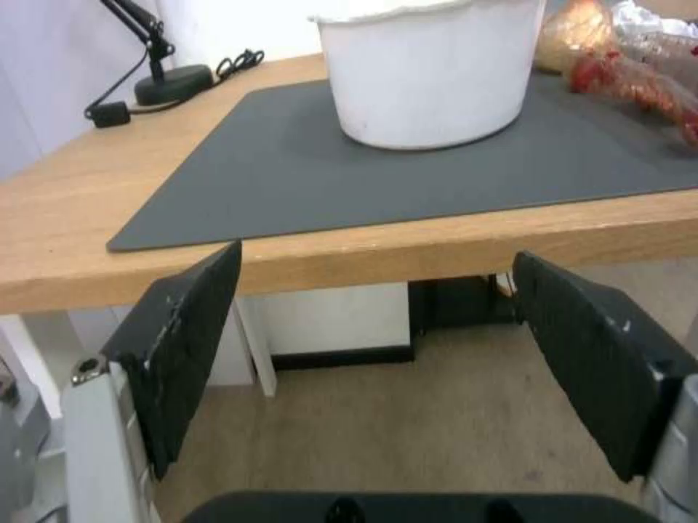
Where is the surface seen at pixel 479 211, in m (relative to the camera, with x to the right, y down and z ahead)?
(0.092, -0.026, 0.256)

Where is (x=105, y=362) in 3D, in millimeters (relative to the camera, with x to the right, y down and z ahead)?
(-53, 16, 74)

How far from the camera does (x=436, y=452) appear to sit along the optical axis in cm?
100.7

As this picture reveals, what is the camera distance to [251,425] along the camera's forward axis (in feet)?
3.748

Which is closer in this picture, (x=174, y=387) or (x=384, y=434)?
(x=174, y=387)

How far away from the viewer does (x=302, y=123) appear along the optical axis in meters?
0.454

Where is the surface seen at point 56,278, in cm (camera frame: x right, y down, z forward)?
(-24.9, 1.2, 29.0)

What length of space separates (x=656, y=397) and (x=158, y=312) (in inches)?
4.43

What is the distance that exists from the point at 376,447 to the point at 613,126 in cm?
89.9

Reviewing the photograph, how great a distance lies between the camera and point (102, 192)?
40.0 centimetres

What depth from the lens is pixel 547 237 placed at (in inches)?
9.10

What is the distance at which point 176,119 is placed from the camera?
1.881 feet

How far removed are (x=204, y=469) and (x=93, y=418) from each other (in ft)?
3.856

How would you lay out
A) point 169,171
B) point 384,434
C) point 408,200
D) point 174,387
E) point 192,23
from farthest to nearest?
1. point 384,434
2. point 192,23
3. point 169,171
4. point 408,200
5. point 174,387

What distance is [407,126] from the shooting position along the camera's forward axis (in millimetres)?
324

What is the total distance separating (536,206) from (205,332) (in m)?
0.233

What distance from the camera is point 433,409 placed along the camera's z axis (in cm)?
109.4

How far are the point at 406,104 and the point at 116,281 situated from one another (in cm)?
26.9

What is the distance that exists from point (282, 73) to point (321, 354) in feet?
2.472

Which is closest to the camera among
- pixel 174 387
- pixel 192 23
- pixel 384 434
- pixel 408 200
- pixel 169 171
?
pixel 174 387

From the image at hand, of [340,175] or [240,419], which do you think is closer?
[340,175]

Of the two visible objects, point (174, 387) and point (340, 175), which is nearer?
point (174, 387)

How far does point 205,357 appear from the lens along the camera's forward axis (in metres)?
0.101
